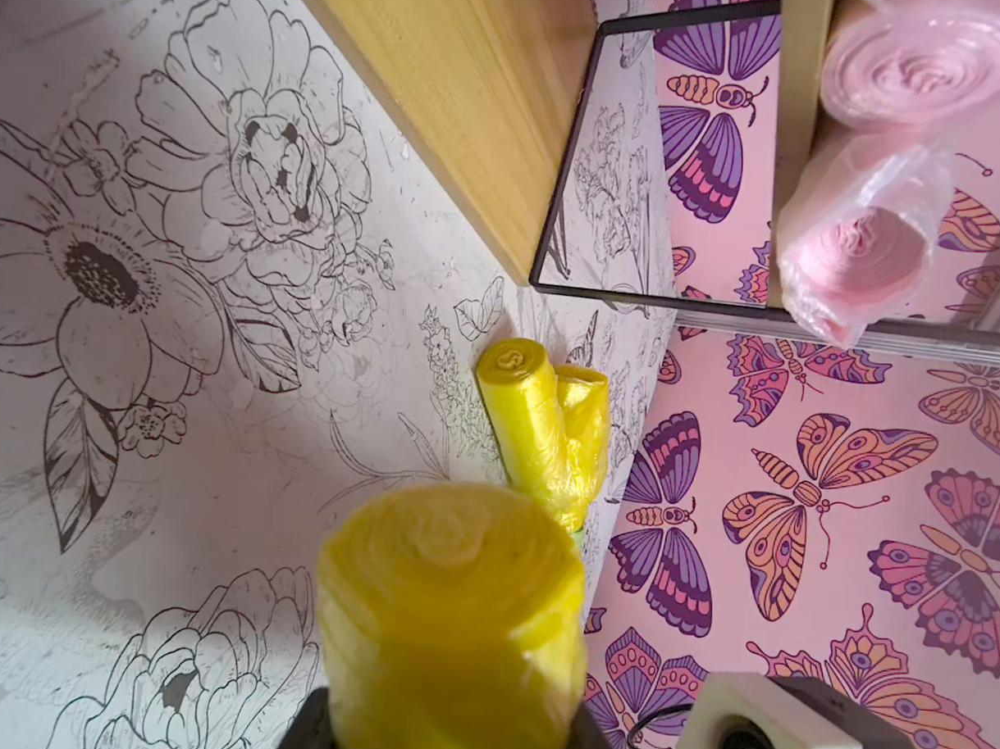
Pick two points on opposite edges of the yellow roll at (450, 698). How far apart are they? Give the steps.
True span ≈ 3.6 cm
Endpoints: (330, 698), (580, 698)
Span in pixels = 580 - 330 = 250 px
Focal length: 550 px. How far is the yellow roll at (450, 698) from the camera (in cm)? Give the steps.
Distance = focal length × true span / span in pixels = 550 × 3.6 / 250 = 7.9 cm
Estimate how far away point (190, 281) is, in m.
0.20
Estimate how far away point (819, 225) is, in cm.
18.2
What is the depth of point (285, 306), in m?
0.23
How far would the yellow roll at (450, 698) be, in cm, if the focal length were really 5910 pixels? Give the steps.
Distance = focal length × true span / span in pixels = 5910 × 3.6 / 250 = 85.1 cm
